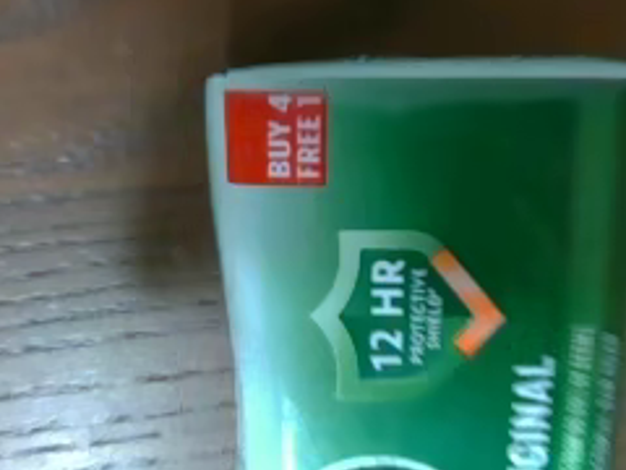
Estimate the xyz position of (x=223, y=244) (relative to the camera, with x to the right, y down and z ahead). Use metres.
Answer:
(-0.011, 0.001, 0.108)

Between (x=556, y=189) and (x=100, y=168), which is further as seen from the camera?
(x=100, y=168)

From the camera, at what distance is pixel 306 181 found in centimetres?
10.2

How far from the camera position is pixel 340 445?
0.107 m

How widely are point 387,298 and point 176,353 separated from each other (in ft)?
0.155

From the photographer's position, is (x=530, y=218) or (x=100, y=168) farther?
(x=100, y=168)

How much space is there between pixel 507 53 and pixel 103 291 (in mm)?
72

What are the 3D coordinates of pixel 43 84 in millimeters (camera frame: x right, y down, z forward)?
(-40, -22, 128)

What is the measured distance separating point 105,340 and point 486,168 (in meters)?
0.070

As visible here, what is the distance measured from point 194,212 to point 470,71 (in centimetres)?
5.0

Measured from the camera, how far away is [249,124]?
4.01 inches

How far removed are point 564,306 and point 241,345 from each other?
0.041 m

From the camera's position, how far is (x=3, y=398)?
13.9cm

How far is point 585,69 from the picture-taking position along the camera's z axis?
101 mm

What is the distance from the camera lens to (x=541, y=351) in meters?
0.103

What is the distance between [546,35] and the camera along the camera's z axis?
0.407 feet

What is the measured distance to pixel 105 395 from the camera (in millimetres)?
139

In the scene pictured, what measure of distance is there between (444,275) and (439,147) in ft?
0.050

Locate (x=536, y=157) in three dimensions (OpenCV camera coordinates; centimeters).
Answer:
(2.6, -0.9, 10.0)

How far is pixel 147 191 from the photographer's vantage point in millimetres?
131
